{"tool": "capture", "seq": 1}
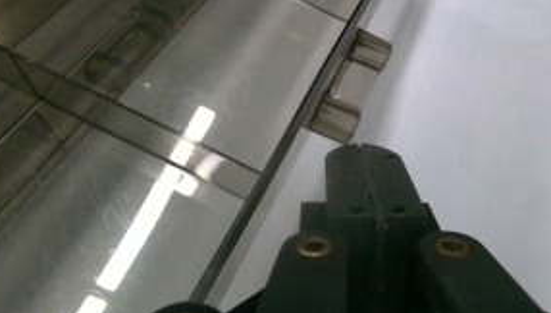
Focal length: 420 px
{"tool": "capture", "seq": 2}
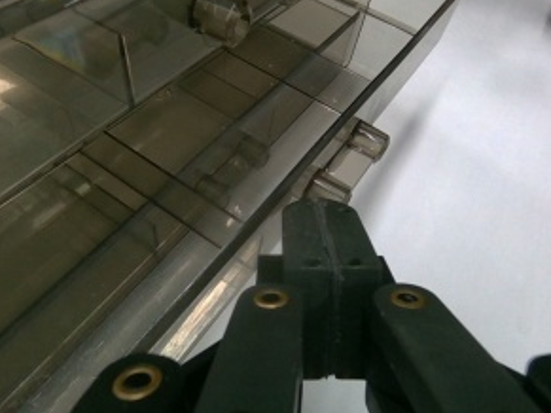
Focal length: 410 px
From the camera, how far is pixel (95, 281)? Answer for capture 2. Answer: It's 12.0 cm away.
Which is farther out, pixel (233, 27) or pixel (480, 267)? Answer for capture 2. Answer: Pixel (480, 267) lies farther out.
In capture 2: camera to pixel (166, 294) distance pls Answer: That's 12.7 cm.
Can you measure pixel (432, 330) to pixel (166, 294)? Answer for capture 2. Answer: Around 8.7 cm.
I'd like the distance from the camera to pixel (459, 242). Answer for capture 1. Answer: Approximately 6.9 cm.
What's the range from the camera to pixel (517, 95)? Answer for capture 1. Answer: The depth is 16.6 cm.
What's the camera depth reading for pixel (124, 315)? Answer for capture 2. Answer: Approximately 11.7 cm.
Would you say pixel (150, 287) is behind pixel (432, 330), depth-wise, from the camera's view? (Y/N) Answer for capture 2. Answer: Y
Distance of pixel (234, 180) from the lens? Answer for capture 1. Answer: The depth is 14.3 cm.
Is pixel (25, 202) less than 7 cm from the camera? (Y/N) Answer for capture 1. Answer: N
